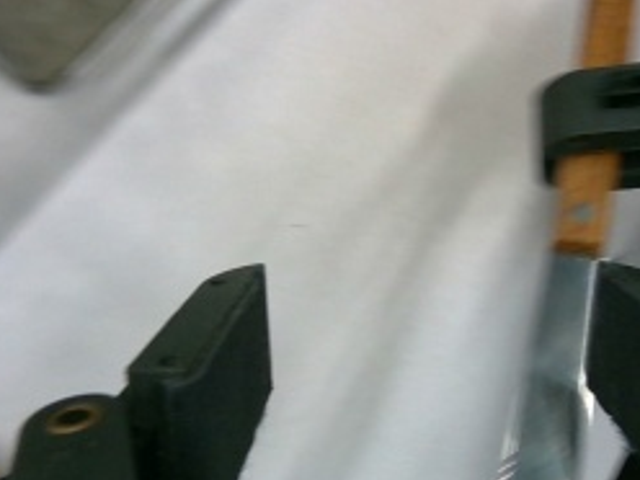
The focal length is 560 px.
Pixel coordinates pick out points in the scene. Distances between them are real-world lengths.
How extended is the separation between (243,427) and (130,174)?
0.143m

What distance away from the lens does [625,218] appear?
20.7 centimetres

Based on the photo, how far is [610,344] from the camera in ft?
0.285

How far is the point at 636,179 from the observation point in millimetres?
151

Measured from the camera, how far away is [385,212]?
20.4 cm

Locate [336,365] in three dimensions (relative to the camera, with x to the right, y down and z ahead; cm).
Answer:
(0.6, 4.2, 18.8)

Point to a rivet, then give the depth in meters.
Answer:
[579, 212], 0.148 meters

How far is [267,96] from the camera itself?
217mm

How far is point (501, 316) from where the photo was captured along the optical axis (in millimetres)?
194

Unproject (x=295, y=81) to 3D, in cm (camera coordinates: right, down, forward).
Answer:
(-0.9, -6.0, 21.9)

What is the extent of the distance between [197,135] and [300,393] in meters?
0.099

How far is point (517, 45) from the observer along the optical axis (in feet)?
0.750

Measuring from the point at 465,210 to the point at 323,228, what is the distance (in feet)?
0.176

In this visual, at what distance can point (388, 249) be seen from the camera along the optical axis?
20.0 centimetres

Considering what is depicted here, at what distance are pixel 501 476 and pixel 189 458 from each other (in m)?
0.145

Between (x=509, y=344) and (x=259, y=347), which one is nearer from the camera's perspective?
(x=259, y=347)

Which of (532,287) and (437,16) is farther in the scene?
(437,16)

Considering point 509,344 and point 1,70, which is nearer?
point 509,344
